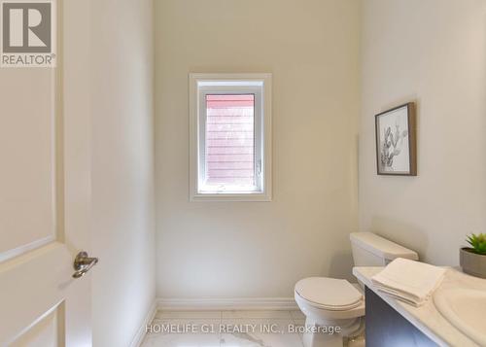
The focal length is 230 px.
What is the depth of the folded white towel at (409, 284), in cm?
84.2
